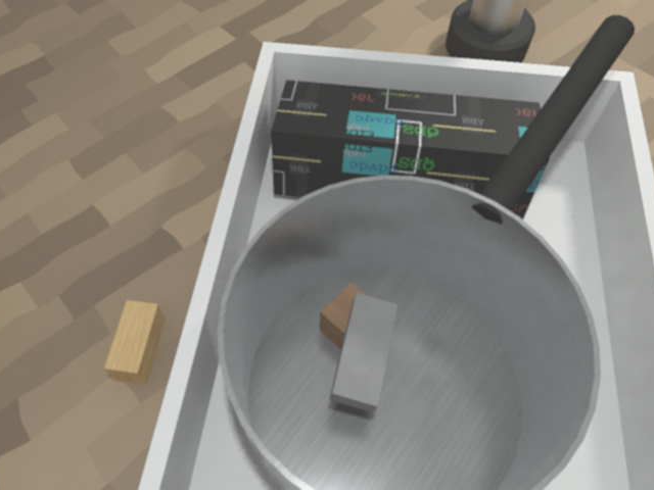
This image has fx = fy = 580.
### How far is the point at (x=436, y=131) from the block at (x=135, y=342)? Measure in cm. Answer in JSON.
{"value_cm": 26.9}

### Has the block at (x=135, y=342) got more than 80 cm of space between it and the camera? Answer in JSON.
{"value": false}

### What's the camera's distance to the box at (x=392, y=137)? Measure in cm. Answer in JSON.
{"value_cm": 43.7}

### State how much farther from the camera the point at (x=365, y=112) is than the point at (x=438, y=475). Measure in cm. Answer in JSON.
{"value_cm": 7.5}

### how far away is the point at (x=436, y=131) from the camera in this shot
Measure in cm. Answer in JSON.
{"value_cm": 44.3}

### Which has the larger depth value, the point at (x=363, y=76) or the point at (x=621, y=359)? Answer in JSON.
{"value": "point at (x=363, y=76)"}

